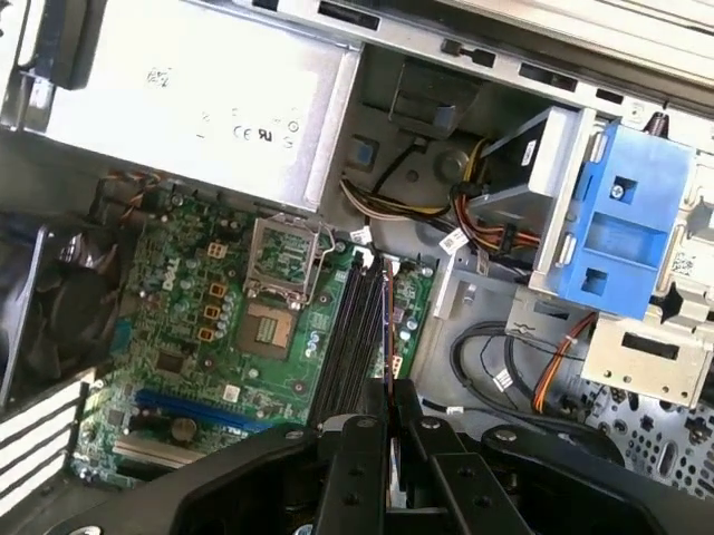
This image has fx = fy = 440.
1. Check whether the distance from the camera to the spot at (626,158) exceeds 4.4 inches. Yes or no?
Yes
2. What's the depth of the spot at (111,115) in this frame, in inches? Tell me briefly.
Roughly 7.9 inches.
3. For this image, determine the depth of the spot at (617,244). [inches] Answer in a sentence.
It's 8.1 inches away.
